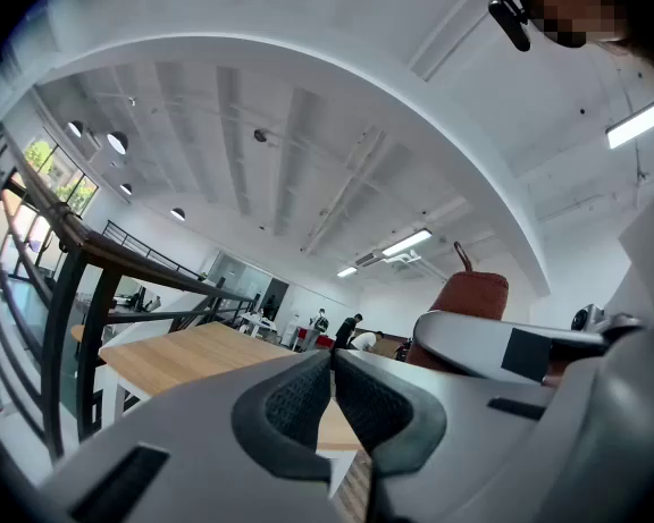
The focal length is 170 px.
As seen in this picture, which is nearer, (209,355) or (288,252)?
(209,355)

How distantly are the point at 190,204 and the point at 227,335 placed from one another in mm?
7475

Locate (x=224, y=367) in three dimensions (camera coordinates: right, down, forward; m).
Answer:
(-0.463, 0.466, 0.629)

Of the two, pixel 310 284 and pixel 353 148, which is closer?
pixel 353 148

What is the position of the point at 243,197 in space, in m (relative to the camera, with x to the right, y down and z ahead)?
(-2.886, -2.216, 5.509)

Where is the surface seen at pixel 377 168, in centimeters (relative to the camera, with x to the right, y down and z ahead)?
(83.3, -157.0, 263.8)

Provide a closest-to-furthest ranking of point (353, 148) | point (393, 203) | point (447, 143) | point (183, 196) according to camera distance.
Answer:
1. point (447, 143)
2. point (353, 148)
3. point (393, 203)
4. point (183, 196)

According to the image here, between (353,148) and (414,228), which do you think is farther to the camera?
(414,228)

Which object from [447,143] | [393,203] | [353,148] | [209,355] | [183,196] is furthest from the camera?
[183,196]

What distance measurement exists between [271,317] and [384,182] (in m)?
6.168

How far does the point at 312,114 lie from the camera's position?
2.288 metres

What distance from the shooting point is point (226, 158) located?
12.506 feet

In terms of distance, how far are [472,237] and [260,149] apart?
4.850 m

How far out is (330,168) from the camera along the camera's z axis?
10.111 feet

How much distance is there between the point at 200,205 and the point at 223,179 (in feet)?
7.658

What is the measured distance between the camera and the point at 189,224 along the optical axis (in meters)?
5.862

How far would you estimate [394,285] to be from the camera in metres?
5.439

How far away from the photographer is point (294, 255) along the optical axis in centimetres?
710.8

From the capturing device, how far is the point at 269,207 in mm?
5298

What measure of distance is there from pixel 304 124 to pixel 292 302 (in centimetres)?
581.8

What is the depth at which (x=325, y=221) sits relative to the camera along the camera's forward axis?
4494 millimetres

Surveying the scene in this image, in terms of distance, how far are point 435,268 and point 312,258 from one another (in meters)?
4.872

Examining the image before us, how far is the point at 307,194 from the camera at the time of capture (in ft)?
13.259
